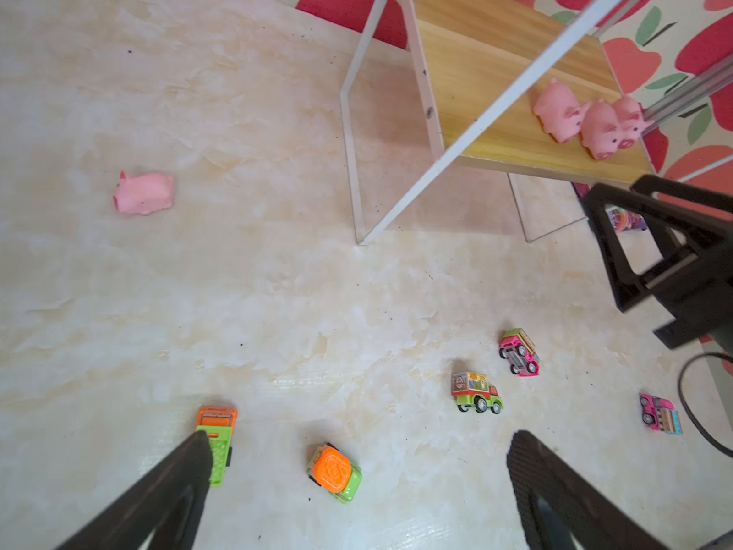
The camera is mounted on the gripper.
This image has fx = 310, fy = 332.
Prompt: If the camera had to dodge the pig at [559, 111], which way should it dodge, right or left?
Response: left

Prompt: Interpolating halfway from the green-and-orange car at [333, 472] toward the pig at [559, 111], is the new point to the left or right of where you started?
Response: right

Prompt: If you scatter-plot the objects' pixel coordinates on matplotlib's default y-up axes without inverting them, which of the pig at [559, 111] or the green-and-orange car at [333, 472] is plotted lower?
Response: the pig

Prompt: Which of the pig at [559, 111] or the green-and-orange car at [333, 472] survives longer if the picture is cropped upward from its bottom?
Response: the pig

